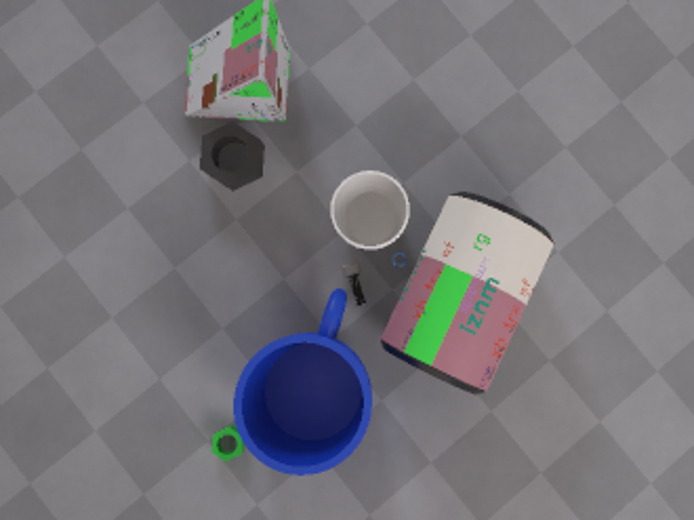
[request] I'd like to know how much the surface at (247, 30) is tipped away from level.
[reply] 55°
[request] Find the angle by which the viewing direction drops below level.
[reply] 86°
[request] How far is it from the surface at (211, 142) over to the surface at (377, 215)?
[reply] 5 in
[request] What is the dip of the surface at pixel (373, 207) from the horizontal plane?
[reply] 1°
